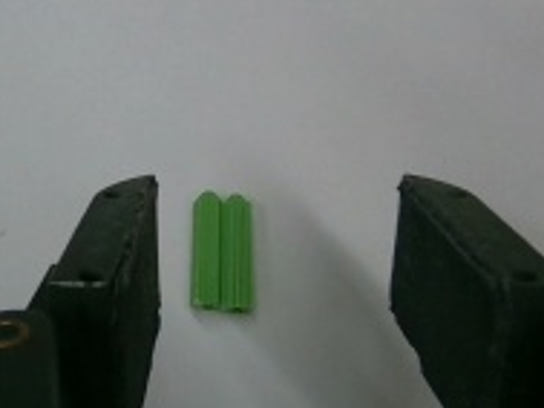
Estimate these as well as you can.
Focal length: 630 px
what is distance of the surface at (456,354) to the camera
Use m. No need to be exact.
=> 0.08 metres
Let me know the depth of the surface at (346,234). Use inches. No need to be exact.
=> 5 inches
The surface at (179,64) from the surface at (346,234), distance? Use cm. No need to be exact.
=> 6 centimetres
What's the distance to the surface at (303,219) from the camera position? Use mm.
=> 137 millimetres
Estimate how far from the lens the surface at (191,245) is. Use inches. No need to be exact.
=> 5 inches
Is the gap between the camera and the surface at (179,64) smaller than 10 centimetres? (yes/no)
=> no
